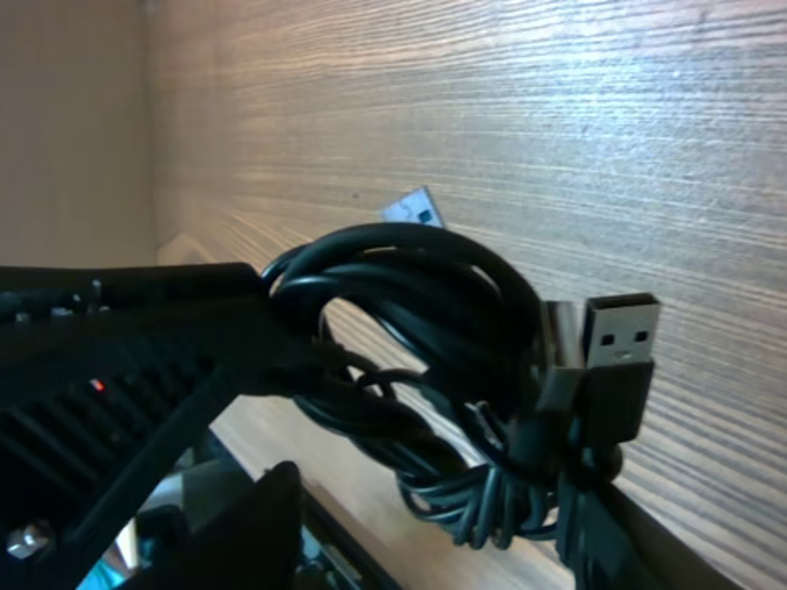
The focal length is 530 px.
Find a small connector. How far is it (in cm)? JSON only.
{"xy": [618, 330], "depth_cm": 8.2}
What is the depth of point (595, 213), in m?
0.229
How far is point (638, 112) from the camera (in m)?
0.209
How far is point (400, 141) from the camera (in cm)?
32.2
